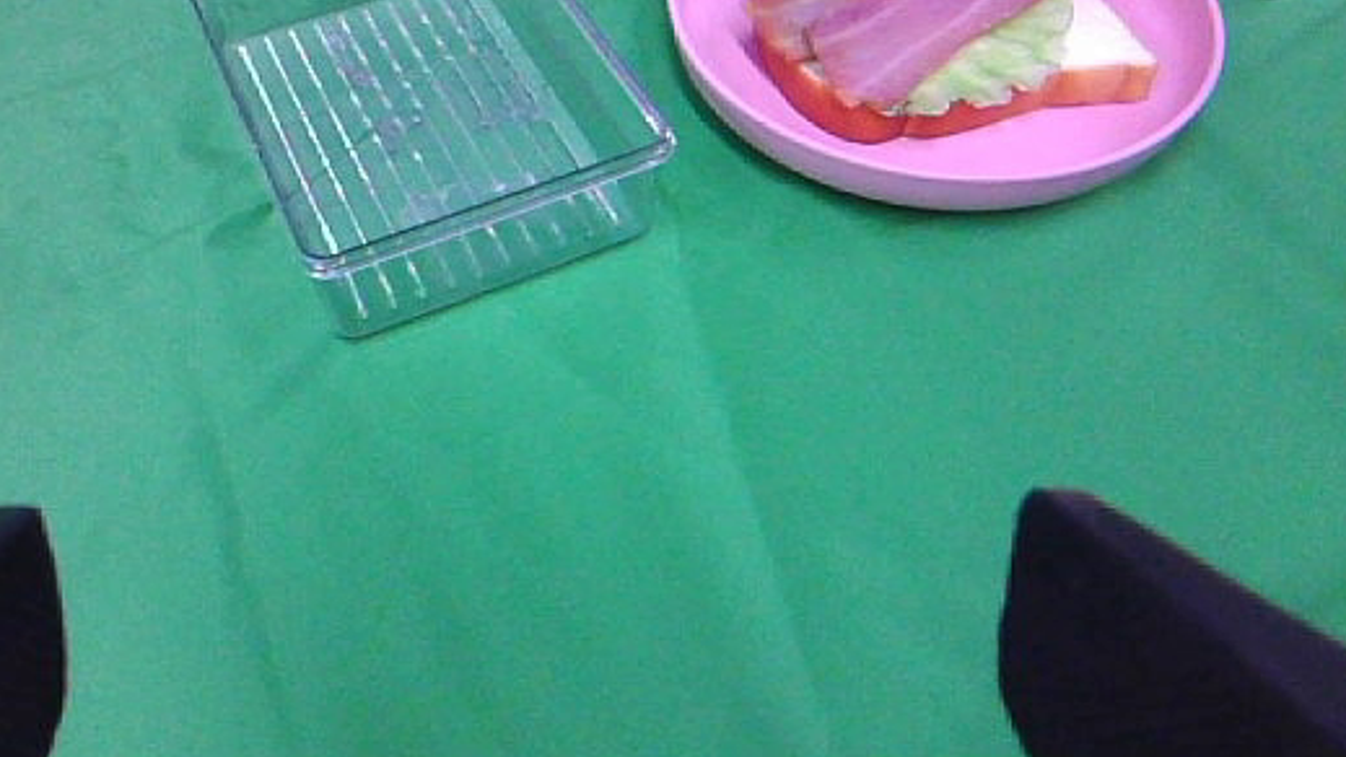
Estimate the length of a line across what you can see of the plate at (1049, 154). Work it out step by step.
True size ~ 20.6 cm
Edges: (673, 23), (1222, 23)
Apparent size = 1222 - 673 = 549 px
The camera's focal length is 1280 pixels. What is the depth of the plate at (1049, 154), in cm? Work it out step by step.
Depth = focal length * true size / apparent size = 1280 * 20.6 / 549 = 48.0 cm
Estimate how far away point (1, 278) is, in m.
0.47
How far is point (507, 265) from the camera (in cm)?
44.7
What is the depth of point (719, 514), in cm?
39.4
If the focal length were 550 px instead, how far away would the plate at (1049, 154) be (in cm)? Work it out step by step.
Depth = focal length * true size / apparent size = 550 * 20.6 / 549 = 20.6 cm
